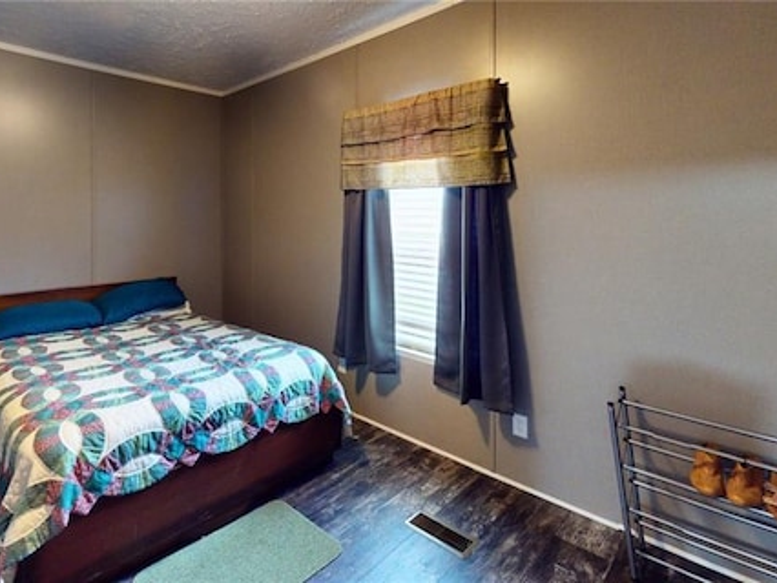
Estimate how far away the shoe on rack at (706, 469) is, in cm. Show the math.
Opposite edges: (706, 448), (706, 496)
True size: about 17.9 cm
Apparent size = 496 - 448 = 48 px
Focal length: about 480 px
Distance from the camera = focal length * true size / apparent size = 480 * 17.9 / 48 = 179.0 cm
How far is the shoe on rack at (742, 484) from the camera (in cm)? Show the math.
Opposite edges: (745, 462), (745, 507)
True size: about 16.1 cm
Apparent size = 507 - 462 = 45 px
Distance from the camera = focal length * true size / apparent size = 480 * 16.1 / 45 = 171.7 cm
